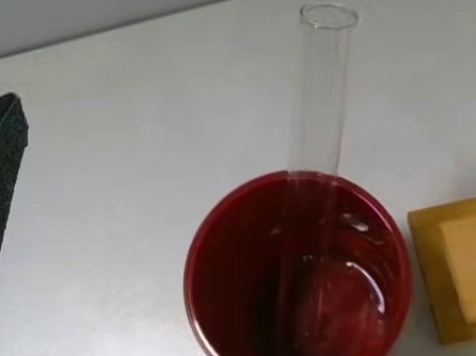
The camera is 33.7 cm above the table.
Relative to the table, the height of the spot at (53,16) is 2.5 cm.
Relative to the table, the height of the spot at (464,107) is 0.0 cm.
